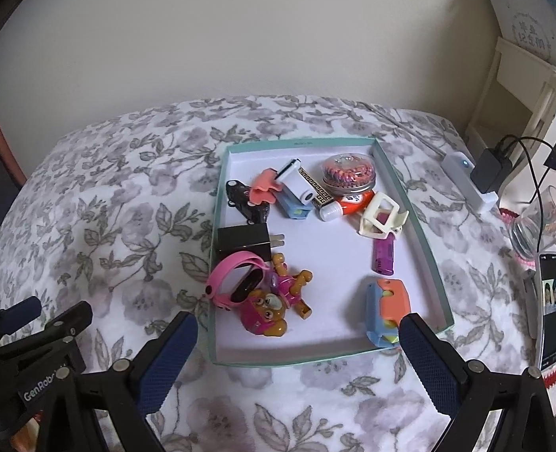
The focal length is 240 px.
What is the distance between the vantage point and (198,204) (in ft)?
1.065

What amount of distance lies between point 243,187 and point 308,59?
379mm

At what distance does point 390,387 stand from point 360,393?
31 mm

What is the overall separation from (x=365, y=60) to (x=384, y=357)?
22.01 inches

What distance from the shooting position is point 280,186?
10.95 inches

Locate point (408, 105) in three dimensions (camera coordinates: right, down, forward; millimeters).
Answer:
(311, -303, 482)

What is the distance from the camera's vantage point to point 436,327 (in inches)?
7.88

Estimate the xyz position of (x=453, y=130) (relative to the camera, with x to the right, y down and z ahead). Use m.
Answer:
(0.397, -0.230, 0.426)

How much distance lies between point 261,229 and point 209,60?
19.26 inches

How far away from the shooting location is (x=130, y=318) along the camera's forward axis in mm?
231

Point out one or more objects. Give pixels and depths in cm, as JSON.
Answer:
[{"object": "black charger block", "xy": [242, 241], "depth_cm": 23.2}, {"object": "shallow teal-rimmed white cardboard tray", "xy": [337, 267], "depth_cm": 25.2}, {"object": "little purple lighter", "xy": [384, 254], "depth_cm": 24.5}]

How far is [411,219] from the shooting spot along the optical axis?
0.261m

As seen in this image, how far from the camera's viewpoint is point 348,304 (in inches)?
8.96

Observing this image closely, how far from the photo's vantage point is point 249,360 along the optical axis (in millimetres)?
202

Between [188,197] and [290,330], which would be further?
[188,197]

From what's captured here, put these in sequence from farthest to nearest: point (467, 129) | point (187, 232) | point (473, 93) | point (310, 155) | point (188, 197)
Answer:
point (467, 129)
point (473, 93)
point (310, 155)
point (188, 197)
point (187, 232)

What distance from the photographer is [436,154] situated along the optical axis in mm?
368

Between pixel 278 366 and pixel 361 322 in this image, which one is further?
pixel 361 322
